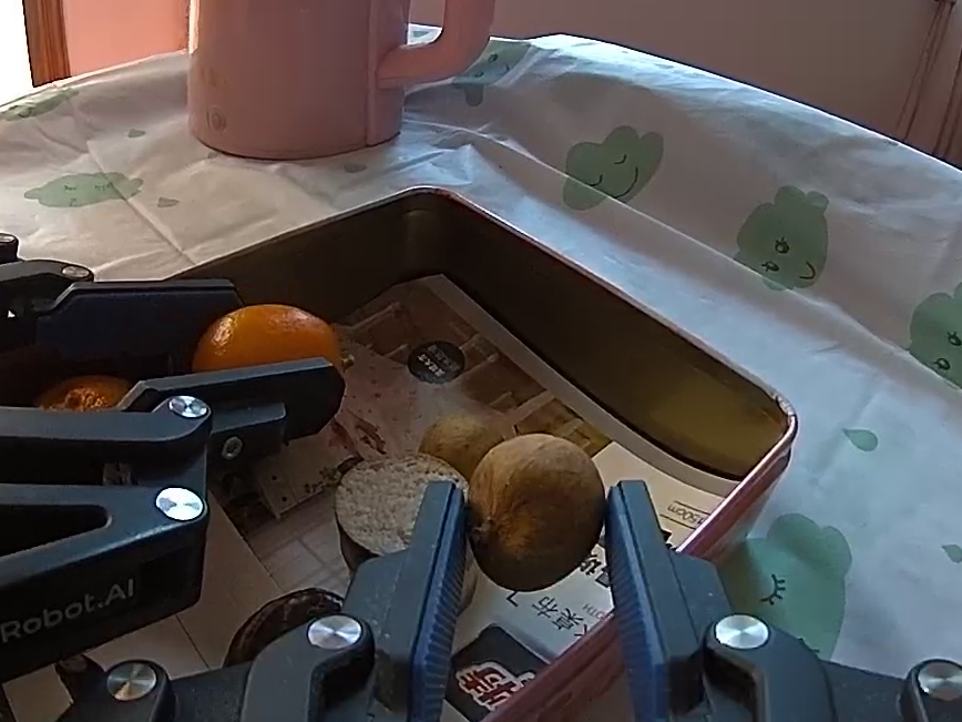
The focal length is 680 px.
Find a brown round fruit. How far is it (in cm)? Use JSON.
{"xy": [535, 485], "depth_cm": 11.4}
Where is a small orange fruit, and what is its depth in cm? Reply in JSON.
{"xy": [258, 335], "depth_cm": 15.2}
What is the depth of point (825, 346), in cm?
26.0
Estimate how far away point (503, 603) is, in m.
0.16
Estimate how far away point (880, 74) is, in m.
1.75
